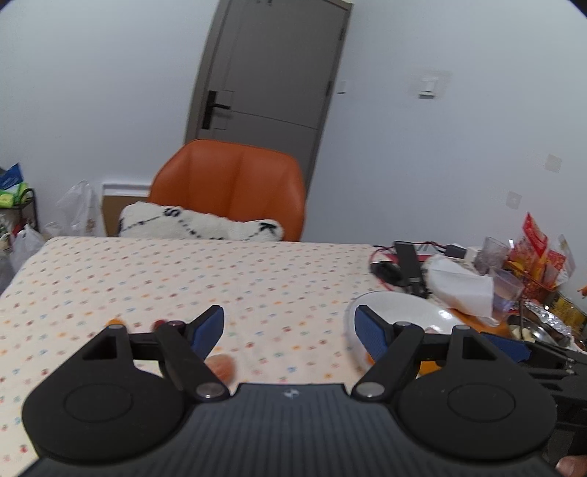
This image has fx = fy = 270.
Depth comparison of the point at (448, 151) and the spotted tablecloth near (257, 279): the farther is the point at (448, 151).
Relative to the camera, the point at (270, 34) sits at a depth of 51.8 inches.
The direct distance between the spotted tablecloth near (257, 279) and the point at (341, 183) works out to 50.5 inches.
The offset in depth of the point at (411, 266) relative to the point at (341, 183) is -42.8 inches.
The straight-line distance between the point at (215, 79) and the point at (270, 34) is 18.2 inches.
